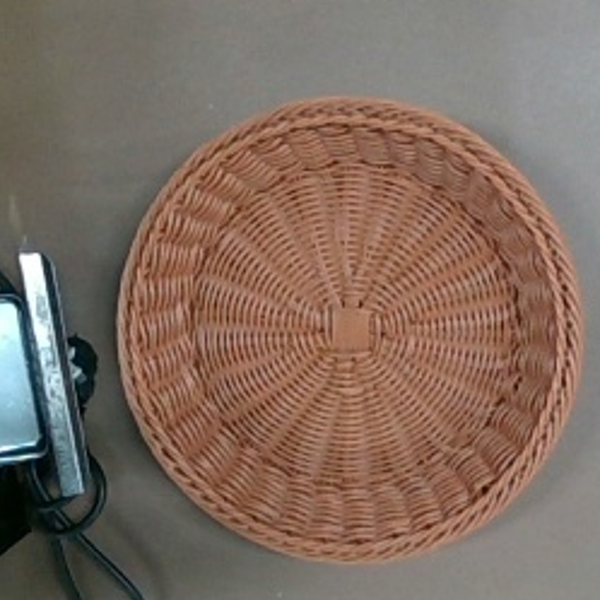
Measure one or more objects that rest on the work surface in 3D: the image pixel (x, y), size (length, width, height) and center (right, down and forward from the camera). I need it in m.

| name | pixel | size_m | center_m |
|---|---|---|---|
| round wicker basket | [350, 328] | [0.282, 0.281, 0.059] | [0.033, 0.022, 0.609] |

